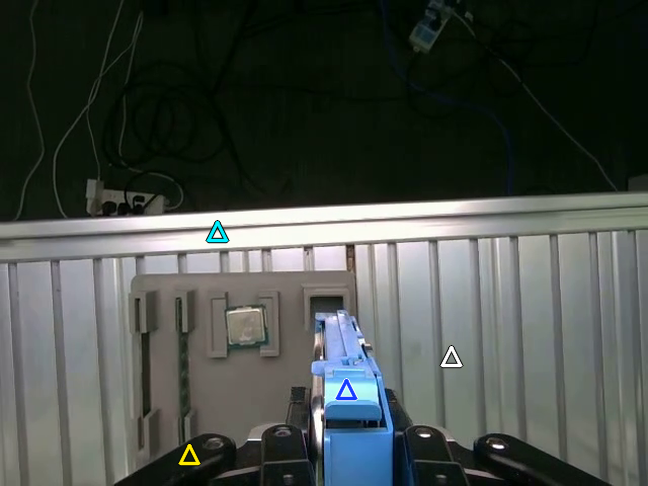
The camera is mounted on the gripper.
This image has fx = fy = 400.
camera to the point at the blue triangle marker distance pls Around 4.9 inches.
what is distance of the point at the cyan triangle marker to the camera Close to 14.9 inches.
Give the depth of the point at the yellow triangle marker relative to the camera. Looks like 3.8 inches.
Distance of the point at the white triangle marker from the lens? Close to 15.2 inches.
